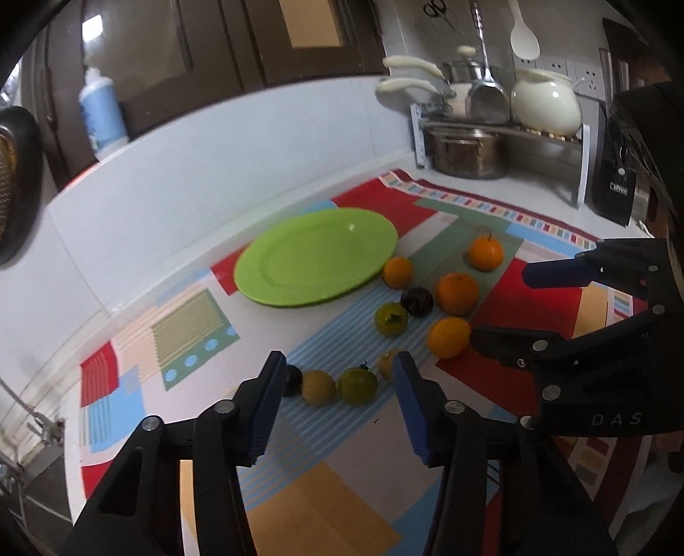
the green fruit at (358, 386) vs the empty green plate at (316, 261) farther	the empty green plate
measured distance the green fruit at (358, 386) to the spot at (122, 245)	36 cm
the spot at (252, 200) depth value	39 cm
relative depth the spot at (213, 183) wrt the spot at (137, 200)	7 cm
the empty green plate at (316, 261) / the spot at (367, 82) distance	41 cm
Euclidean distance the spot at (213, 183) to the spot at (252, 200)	7 cm
